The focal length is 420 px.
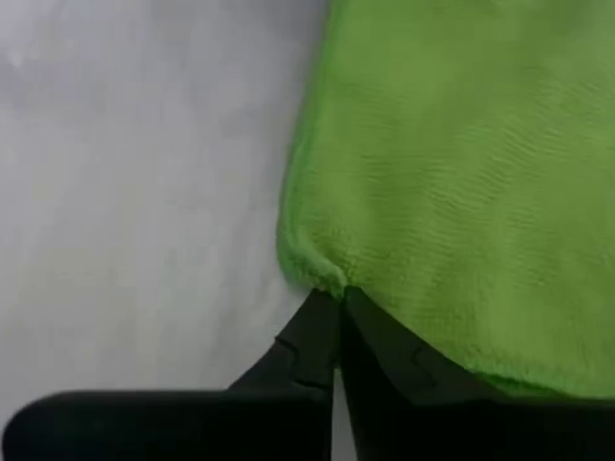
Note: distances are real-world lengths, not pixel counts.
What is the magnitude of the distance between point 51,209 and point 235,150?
0.06m

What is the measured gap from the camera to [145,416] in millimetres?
35

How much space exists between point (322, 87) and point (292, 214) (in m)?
0.04

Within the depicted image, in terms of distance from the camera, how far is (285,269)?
117mm

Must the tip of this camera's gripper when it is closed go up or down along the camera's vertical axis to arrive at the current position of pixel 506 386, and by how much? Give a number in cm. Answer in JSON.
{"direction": "down", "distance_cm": 2.1}

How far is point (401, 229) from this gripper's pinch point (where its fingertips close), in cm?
2.6

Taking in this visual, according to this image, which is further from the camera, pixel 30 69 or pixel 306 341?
pixel 30 69

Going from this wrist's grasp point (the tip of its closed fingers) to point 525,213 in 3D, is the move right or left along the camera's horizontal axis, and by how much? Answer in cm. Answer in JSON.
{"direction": "right", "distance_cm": 5.3}

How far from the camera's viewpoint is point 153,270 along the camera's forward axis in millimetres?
118

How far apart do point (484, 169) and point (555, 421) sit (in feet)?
0.32

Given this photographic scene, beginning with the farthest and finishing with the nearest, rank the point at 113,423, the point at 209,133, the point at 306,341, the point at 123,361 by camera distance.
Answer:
the point at 209,133 → the point at 123,361 → the point at 306,341 → the point at 113,423

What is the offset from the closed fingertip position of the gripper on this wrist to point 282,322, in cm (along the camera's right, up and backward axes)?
(-1.6, -0.6, -0.4)

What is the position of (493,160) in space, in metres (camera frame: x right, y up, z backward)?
(0.054, 0.020, -0.122)

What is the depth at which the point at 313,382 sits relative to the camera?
6.1 cm

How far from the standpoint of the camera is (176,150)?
131 millimetres

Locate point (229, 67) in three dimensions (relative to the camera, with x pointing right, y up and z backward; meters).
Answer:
(-0.026, 0.056, -0.142)

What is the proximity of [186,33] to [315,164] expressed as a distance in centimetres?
7.2

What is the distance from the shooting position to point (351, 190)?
0.12 meters

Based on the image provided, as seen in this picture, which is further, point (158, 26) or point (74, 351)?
point (158, 26)

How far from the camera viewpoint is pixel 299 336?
0.08m

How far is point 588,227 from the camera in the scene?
0.12m

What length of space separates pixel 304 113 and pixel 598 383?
0.11 metres

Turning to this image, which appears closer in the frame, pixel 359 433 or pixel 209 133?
pixel 359 433

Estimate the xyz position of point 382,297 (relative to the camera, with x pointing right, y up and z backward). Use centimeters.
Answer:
(2.0, -1.8, -11.0)

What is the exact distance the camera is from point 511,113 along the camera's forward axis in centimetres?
12.7

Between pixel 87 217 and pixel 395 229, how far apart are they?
9.0cm

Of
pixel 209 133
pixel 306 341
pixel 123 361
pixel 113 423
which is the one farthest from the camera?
pixel 209 133
